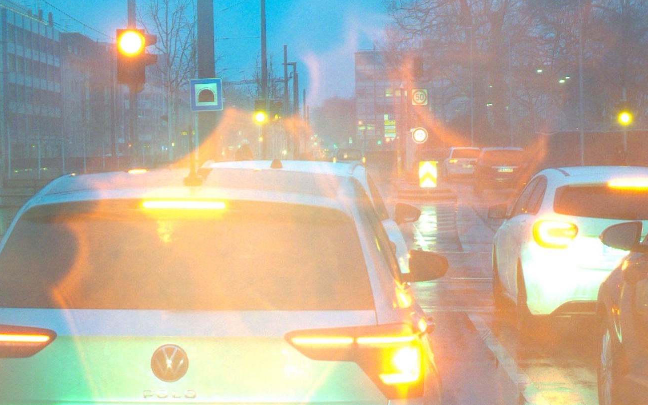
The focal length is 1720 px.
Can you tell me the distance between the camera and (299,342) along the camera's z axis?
5151mm

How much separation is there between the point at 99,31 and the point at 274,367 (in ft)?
88.4

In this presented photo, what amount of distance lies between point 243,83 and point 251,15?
49.3 inches

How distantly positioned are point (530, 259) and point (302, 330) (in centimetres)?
887

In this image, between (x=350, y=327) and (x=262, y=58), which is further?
(x=262, y=58)

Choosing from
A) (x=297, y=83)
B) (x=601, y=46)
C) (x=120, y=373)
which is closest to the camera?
(x=120, y=373)

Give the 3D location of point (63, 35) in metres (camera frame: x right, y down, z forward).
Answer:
(-4.75, -3.02, 31.37)

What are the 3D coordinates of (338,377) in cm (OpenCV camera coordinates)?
(4, 52, 519)

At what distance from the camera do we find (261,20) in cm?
3176

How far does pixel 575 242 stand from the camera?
13.8 meters

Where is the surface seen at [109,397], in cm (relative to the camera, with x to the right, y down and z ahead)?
(-64, 58, 517)

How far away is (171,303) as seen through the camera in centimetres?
517

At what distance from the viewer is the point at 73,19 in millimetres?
31472

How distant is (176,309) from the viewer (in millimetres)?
5177

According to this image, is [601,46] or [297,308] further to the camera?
[601,46]

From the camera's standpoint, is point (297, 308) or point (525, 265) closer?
point (297, 308)

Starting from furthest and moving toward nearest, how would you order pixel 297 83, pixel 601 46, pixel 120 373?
1. pixel 297 83
2. pixel 601 46
3. pixel 120 373

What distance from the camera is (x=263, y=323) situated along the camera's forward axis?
5195 mm

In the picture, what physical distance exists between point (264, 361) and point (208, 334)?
209 millimetres

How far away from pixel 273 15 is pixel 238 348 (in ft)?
88.0

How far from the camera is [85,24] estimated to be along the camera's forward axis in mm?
31463

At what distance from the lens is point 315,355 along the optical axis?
5.21 meters

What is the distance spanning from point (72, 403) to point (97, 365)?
0.14 m
